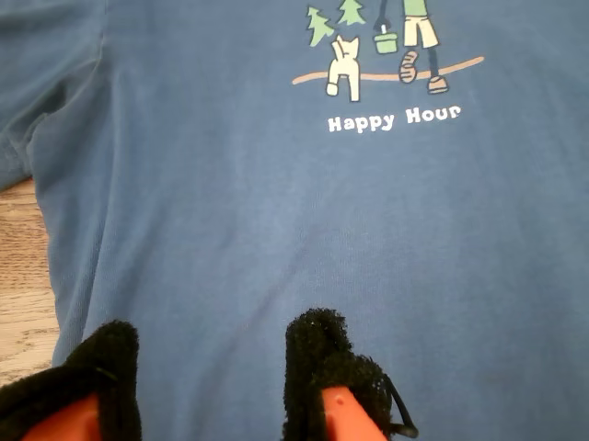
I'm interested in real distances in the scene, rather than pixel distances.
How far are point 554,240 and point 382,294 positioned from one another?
0.318ft

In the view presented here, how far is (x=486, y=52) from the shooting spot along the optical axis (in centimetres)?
19.7

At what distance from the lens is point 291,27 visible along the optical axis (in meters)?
0.217

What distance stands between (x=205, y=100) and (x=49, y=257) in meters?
0.141

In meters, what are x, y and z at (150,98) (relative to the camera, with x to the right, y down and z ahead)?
(-0.081, -0.083, 0.214)

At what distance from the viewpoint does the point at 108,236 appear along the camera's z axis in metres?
0.193

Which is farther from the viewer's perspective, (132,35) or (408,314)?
(132,35)

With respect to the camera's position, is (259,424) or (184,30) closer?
(259,424)

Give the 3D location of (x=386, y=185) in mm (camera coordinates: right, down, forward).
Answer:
(69, -20, 181)

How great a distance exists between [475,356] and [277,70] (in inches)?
7.92

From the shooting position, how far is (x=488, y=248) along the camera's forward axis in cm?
16.7

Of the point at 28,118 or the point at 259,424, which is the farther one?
the point at 28,118

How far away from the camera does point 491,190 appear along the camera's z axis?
0.175 metres

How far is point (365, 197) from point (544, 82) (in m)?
0.134

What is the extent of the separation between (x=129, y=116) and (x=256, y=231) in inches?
4.73

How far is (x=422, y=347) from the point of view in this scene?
0.159 meters

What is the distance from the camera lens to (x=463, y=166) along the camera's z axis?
180 mm

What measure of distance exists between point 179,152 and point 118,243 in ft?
0.223

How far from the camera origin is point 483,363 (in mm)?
153

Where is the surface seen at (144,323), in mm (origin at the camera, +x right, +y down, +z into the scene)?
(-71, 59, 179)

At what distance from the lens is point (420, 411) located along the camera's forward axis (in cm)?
15.2
